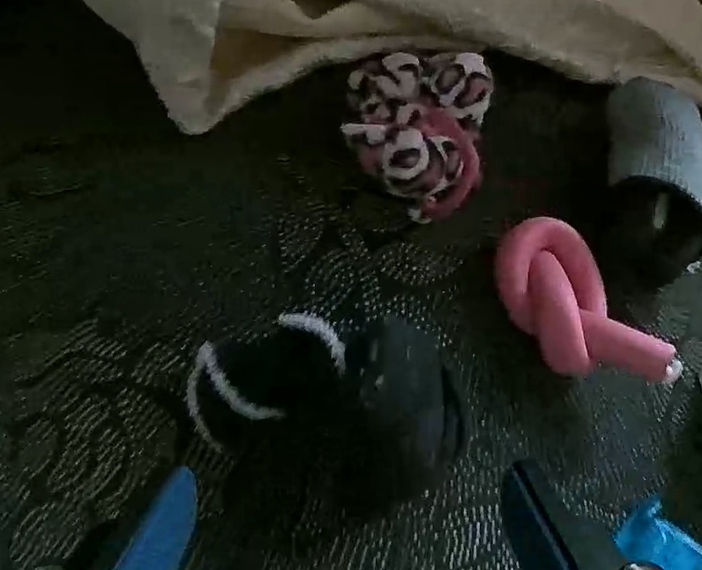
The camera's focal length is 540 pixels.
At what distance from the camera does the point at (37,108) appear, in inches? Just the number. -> 8.2
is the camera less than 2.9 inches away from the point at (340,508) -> No
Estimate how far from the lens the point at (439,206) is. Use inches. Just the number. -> 7.7
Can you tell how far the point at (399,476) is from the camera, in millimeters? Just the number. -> 140
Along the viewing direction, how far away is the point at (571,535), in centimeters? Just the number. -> 8.2
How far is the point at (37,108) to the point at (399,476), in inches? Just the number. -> 8.5
